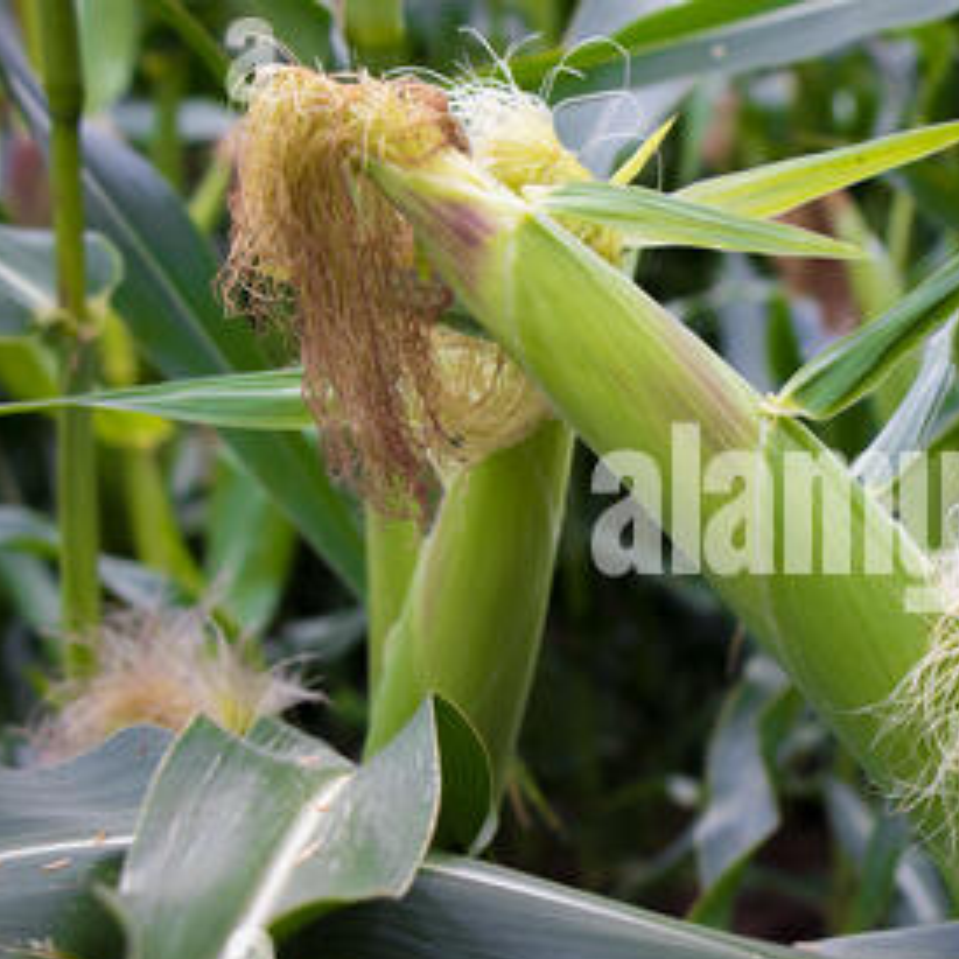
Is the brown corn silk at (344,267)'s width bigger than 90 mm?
No

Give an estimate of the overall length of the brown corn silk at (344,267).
110 mm

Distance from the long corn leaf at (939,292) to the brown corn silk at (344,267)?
149 mm

